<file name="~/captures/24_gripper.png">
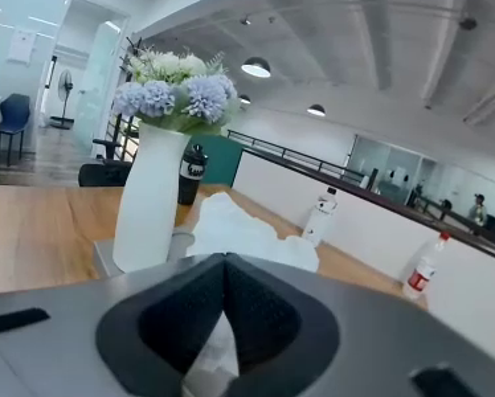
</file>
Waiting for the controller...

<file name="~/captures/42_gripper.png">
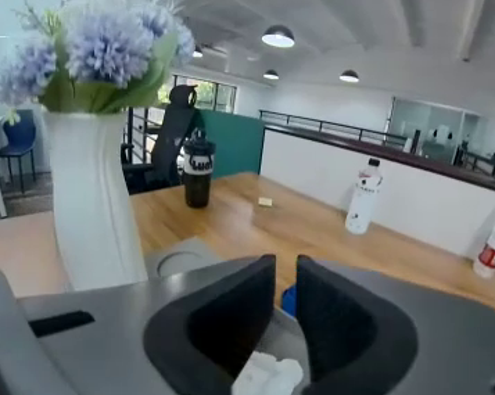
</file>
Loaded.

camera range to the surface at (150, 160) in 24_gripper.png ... 24 cm
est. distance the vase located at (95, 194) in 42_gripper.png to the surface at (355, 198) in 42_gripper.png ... 55 cm
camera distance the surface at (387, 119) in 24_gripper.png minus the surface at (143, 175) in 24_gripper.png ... 435 cm
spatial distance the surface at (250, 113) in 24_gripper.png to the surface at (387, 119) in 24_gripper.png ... 419 cm
